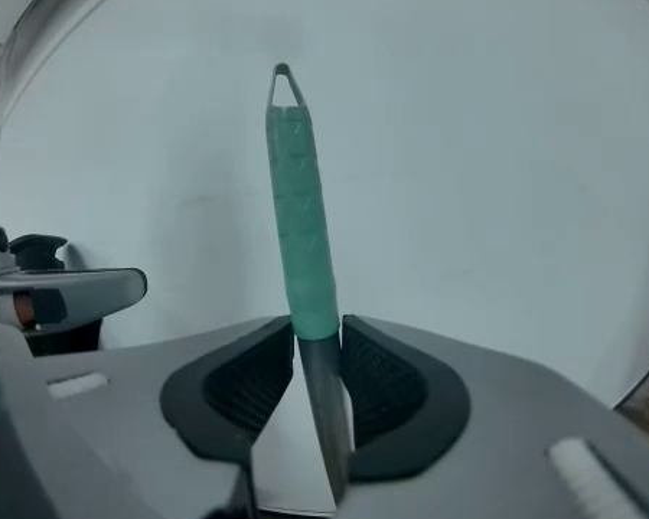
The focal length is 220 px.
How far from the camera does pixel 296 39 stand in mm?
288

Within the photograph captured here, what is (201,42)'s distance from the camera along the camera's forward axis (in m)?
0.297

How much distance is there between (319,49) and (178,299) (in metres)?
0.603

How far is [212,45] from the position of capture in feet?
0.981

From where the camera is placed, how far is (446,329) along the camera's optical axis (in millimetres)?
402

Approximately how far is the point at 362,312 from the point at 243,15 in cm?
68.5

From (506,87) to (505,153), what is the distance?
0.147 metres

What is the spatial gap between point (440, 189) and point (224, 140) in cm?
41.1

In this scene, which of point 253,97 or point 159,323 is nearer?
point 253,97

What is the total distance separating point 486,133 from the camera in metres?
0.303

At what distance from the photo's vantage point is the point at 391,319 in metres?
0.407

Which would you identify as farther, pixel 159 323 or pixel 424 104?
pixel 159 323

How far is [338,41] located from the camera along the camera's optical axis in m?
0.284

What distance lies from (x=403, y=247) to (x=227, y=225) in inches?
12.81

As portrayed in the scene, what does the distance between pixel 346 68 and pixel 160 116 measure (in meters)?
0.419

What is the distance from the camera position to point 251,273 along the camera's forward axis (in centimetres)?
40.7

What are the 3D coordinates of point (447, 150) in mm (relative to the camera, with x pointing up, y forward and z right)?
(182, 320, 219)

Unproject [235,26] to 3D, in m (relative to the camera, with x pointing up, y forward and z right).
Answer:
(0.491, 0.284, -0.198)

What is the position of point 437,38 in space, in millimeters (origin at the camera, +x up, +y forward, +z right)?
(419, 261, 230)

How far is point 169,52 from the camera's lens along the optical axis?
1.004ft
